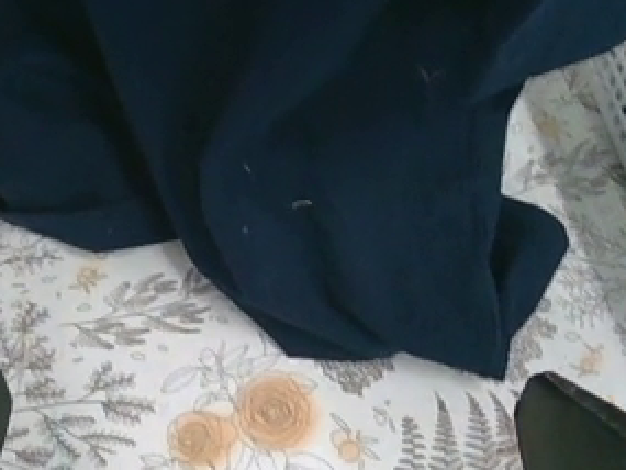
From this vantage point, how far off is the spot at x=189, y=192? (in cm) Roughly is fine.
40 centimeters.
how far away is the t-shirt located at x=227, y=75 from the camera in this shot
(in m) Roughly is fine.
0.34 meters.
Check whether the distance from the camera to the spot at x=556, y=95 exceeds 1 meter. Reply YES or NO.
NO.
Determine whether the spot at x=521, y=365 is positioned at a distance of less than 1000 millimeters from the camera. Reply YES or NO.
YES.
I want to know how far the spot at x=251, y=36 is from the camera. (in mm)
320 millimeters.
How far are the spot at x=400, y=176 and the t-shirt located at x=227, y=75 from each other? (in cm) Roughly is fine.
11 centimeters.
